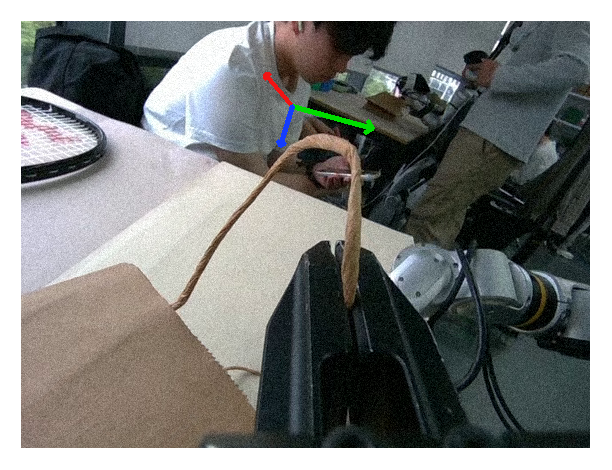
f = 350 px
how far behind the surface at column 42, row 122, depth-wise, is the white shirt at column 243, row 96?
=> About 228 millimeters.
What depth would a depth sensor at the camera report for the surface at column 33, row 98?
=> About 546 millimeters.
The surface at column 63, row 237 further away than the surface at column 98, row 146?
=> No.
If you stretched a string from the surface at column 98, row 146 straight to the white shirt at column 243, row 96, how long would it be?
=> About 340 millimeters.
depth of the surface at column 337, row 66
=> About 762 millimeters.
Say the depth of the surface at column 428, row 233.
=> About 1534 millimeters.
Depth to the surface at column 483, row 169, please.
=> About 1347 millimeters.
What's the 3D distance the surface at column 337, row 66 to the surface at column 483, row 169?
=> About 862 millimeters.
